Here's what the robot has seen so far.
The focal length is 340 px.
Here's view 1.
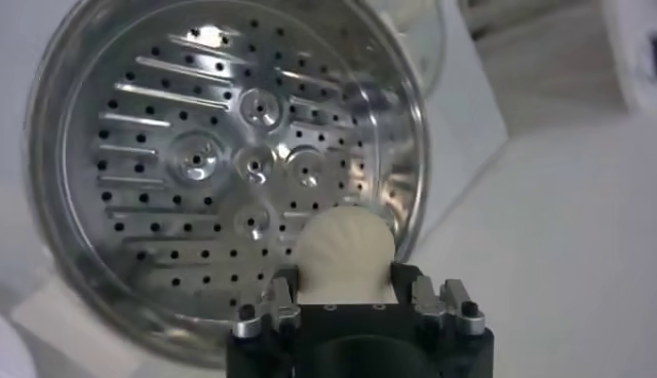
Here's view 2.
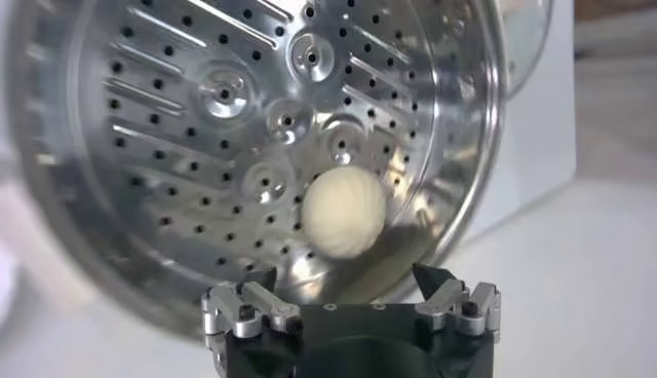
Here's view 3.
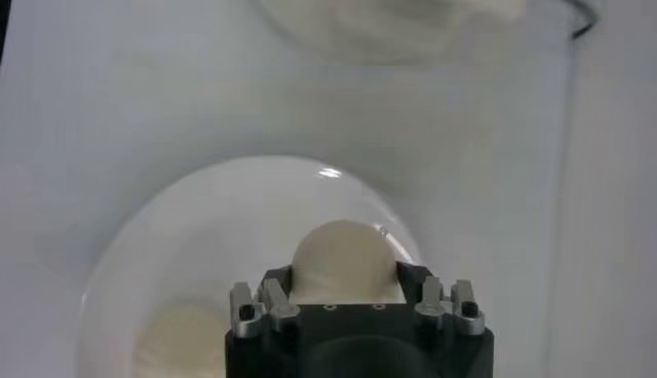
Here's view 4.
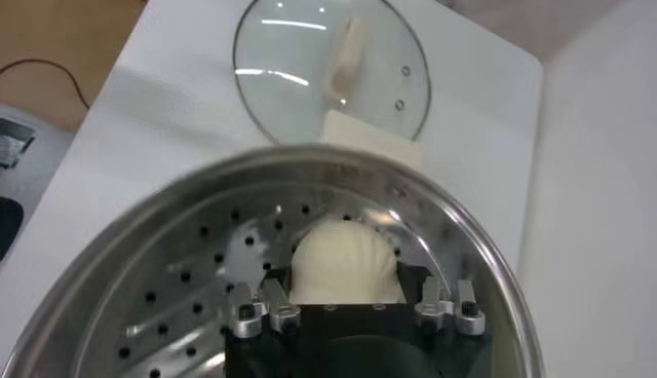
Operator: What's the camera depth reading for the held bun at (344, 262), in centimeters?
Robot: approximately 22.4 cm
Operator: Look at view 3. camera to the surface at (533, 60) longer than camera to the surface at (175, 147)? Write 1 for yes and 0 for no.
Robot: 1
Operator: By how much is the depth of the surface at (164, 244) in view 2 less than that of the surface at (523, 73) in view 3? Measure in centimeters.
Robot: 16.1 cm
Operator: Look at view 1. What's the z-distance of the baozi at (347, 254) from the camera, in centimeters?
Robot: approximately 22.3 cm
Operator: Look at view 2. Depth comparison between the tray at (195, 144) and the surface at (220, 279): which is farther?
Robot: the surface at (220, 279)
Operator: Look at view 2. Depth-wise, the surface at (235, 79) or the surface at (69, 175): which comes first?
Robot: the surface at (69, 175)
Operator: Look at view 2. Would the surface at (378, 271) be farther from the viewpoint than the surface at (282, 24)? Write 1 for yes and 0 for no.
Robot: 1
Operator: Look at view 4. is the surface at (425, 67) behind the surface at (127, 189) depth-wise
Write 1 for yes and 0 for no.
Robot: 1
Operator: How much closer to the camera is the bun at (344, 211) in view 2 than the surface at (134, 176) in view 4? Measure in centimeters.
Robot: 10.6 cm
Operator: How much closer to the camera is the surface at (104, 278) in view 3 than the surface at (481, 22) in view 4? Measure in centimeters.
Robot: 59.1 cm
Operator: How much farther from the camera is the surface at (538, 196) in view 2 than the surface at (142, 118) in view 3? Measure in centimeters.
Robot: 33.1 cm
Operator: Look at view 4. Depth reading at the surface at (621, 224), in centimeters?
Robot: approximately 40.2 cm
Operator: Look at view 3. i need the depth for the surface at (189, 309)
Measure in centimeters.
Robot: approximately 29.8 cm
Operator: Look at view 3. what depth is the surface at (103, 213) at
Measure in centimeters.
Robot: approximately 28.3 cm
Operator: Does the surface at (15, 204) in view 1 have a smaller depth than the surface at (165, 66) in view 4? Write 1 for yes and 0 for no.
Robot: 1
